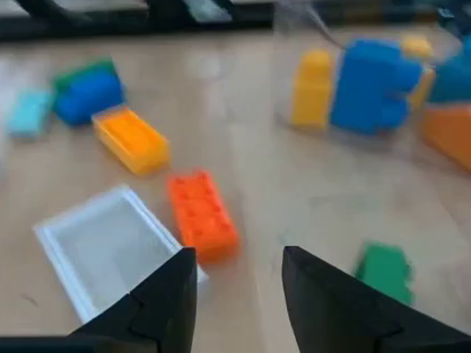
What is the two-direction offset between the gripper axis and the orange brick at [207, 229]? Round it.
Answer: left 1 cm, down 4 cm
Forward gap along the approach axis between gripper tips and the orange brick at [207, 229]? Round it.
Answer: 10 cm
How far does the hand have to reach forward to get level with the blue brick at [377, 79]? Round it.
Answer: 20 cm
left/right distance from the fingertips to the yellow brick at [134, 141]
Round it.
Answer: left 6 cm
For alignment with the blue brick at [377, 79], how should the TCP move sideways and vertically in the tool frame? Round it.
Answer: right 12 cm, up 4 cm
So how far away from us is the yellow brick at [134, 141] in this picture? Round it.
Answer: 29 cm
